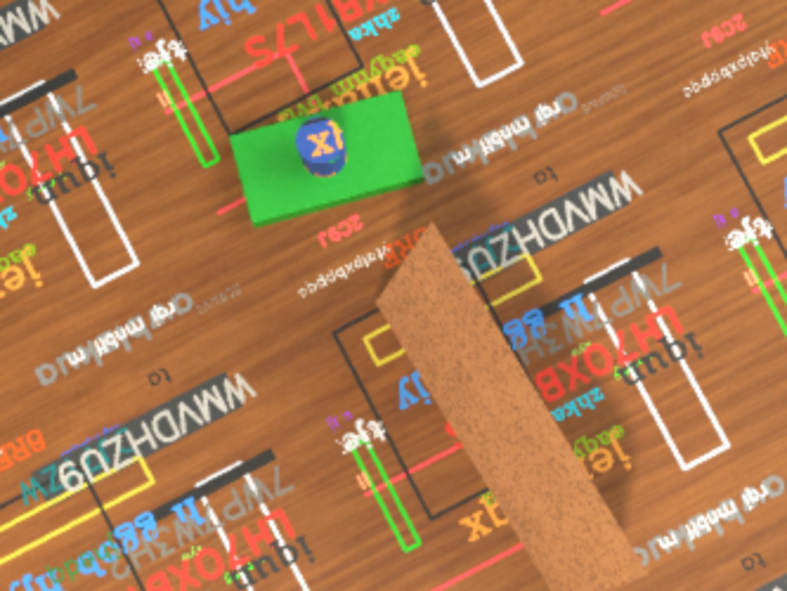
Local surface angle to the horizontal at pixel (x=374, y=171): 0 deg
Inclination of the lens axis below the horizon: 81 deg
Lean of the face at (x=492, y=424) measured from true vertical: 17 deg
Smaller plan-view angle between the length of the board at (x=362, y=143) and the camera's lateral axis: 15 deg
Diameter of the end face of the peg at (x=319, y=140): 0.018 m
